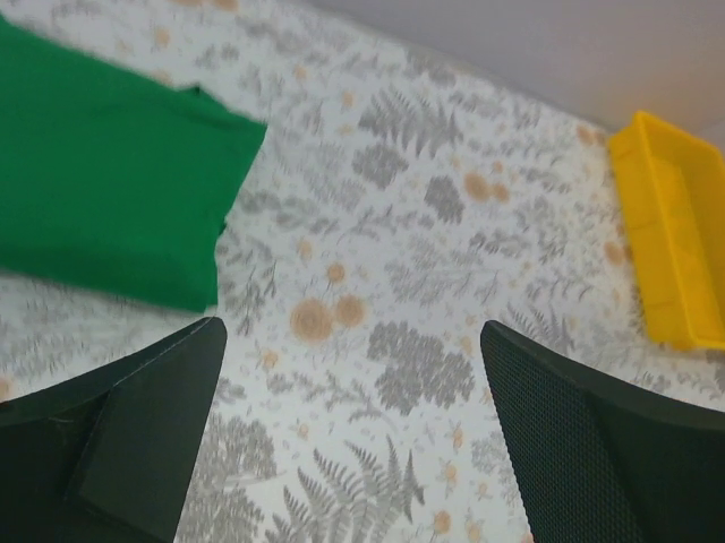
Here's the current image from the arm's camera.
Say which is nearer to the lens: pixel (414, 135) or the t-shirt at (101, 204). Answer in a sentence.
Measured from the camera, the closer of pixel (414, 135) and the t-shirt at (101, 204) is the t-shirt at (101, 204).
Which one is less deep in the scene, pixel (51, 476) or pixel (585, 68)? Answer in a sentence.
Of pixel (51, 476) and pixel (585, 68), the lower depth value goes to pixel (51, 476).
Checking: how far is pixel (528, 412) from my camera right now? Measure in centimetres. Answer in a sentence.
In camera coordinates, pixel (528, 412) has a depth of 10.8 centimetres.
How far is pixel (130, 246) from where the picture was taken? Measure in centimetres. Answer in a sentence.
The distance from the camera to pixel (130, 246) is 32.6 centimetres.
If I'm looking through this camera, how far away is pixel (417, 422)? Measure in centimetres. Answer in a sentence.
The scene depth at pixel (417, 422) is 42.3 centimetres.
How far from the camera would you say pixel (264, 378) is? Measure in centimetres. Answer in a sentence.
Measured from the camera, pixel (264, 378) is 36.8 centimetres away.
